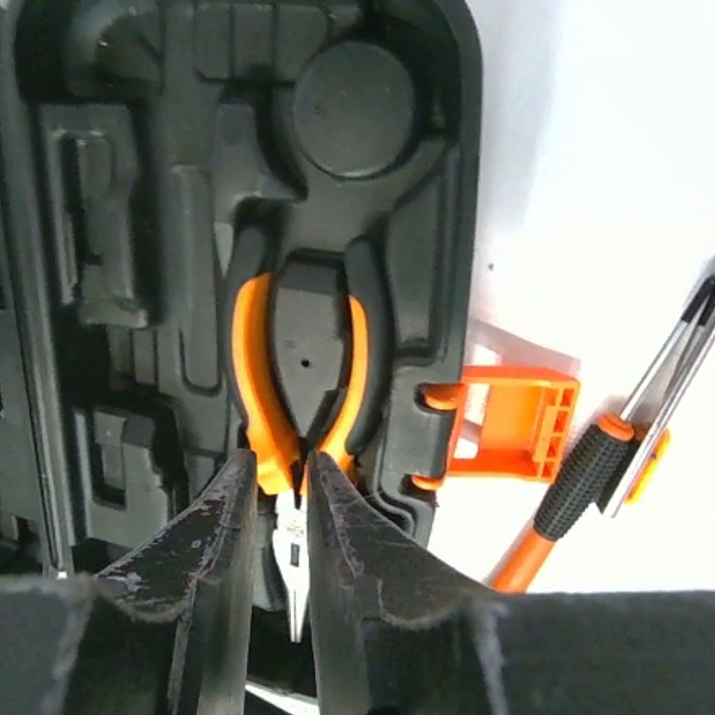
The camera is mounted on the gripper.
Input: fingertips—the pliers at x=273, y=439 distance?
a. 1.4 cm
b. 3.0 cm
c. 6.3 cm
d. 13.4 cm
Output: c
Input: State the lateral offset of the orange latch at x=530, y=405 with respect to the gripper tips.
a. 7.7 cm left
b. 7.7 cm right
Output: b
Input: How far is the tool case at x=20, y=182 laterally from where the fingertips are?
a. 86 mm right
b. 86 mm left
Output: b
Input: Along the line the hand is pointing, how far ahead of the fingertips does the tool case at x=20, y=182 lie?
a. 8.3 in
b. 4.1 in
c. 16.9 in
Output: b
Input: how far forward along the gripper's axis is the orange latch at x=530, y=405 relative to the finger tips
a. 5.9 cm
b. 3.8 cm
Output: b
